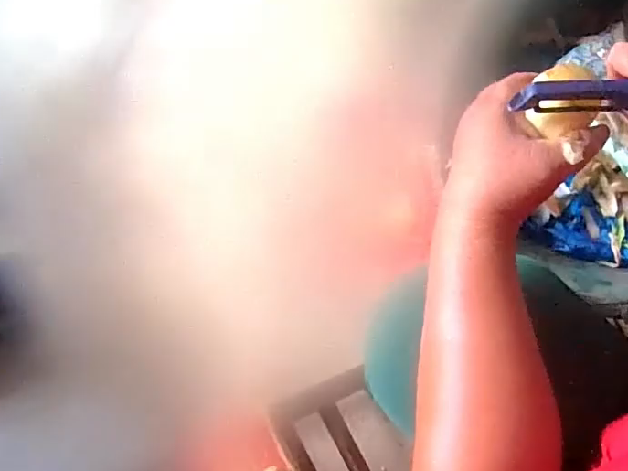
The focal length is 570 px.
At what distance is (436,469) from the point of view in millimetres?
288

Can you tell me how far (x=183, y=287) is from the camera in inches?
36.69

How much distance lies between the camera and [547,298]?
0.419 meters

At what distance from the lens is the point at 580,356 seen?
40.7 cm
